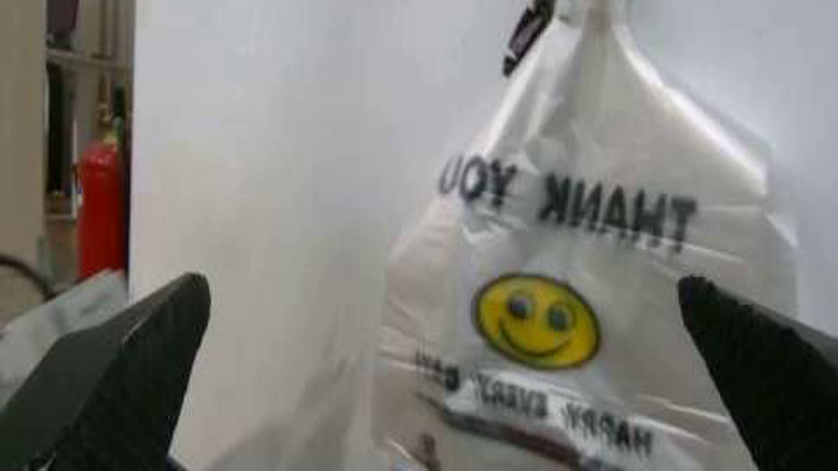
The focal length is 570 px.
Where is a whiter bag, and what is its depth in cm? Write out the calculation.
Pixel: (544, 381)
Edges: (387, 292), (792, 294)
Size in the image = sqrt((792 - 387)**2 + (294 - 292)**2) = 405 px
Real size ~ 33.3 cm
Depth = focal length * real size / size in the image = 570 * 33.3 / 405 = 46.9 cm
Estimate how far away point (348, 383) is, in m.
0.670
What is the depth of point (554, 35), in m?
0.481
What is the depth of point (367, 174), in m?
0.645
